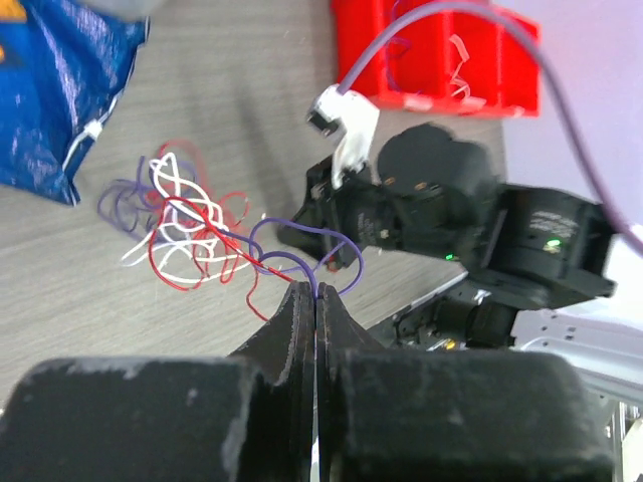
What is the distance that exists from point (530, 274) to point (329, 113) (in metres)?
0.189

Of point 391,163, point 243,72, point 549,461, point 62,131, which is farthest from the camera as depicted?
point 243,72

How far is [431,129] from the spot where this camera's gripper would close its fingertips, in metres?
0.160

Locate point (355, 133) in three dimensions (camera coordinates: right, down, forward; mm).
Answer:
(27, -90, 324)

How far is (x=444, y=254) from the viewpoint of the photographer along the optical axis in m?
0.309

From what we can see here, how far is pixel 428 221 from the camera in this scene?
0.276m

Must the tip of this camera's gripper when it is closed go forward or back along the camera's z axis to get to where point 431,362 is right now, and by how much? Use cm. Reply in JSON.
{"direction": "back", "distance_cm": 11.5}

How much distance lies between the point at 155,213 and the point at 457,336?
44.0cm

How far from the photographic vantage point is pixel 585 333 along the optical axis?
43.3cm

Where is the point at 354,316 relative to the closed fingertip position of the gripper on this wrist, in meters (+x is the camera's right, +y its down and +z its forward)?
(0.045, 0.080, 0.375)

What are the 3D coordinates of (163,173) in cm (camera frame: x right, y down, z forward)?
(-14.8, -6.5, 36.6)

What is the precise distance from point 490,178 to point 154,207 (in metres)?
0.287

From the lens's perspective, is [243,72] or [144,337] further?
[243,72]

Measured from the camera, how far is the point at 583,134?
65.8 cm

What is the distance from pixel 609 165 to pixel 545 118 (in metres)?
0.129

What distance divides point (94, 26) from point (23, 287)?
0.210 m

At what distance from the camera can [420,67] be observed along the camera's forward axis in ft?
1.651

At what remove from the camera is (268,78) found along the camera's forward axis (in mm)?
426

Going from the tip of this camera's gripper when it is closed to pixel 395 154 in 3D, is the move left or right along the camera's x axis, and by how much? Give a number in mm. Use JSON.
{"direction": "right", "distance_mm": 51}

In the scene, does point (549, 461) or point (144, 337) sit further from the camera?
point (144, 337)

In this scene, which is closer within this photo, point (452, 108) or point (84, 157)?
point (84, 157)

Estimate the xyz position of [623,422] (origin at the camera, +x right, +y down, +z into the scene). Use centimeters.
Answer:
(88.9, 52.9, 115.3)

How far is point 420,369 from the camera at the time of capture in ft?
0.110

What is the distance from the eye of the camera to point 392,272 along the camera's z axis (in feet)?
1.842

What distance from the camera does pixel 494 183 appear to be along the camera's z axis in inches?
10.84

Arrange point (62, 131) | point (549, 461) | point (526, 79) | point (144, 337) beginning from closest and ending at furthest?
point (549, 461) → point (62, 131) → point (144, 337) → point (526, 79)

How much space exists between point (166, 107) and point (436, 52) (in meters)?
0.329
